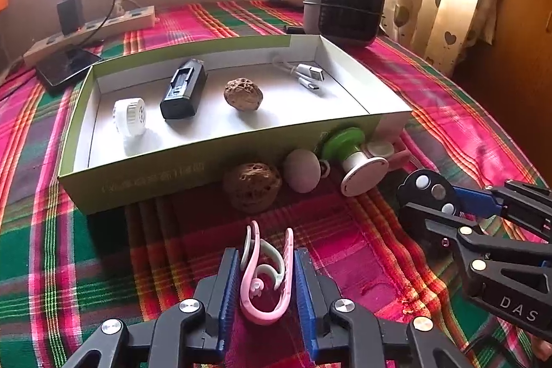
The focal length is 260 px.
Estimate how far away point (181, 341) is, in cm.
6.1
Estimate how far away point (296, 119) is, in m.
0.200
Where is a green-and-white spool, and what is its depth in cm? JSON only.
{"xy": [354, 161], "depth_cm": 15.1}
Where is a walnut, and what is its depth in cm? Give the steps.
Location: (243, 93)
Edge pixels: (225, 85), (260, 104)
Size in pixels = √((260 − 225)² + (104 − 85)²) = 40 px
True size ≈ 3.0 cm
Depth = focal length × true size / size in pixels = 260 × 3.0 / 40 = 19.5 cm
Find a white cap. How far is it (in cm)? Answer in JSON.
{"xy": [130, 116], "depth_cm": 15.6}
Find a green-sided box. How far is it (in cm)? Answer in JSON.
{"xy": [147, 178], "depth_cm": 13.0}
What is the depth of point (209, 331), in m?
0.070
